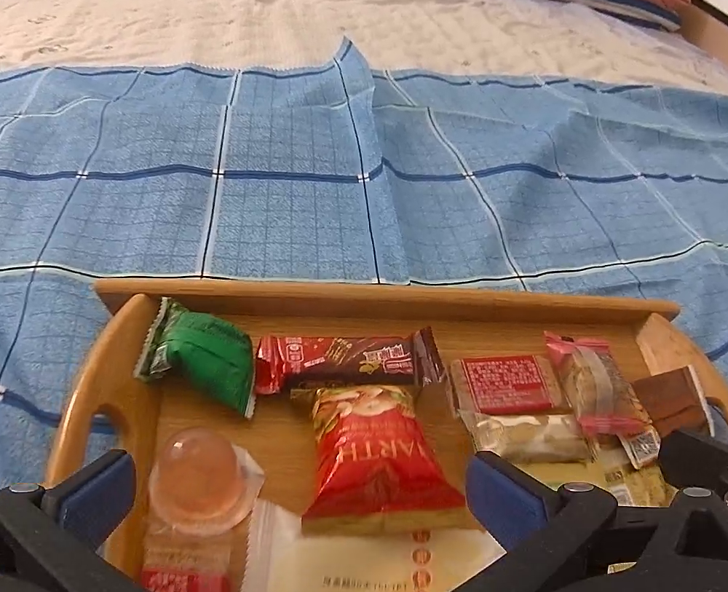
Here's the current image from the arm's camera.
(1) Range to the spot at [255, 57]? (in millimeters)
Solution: Close to 567 millimeters.
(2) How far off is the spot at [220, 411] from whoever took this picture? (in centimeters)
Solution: 24.9 centimeters from the camera.
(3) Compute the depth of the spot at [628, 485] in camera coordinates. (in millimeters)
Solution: 250 millimeters or so.
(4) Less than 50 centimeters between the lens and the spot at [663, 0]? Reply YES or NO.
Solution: NO.
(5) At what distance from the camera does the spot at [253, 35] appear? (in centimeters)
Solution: 62.0 centimeters from the camera.
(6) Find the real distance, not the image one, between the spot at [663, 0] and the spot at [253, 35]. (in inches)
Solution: I'd say 40.8 inches.
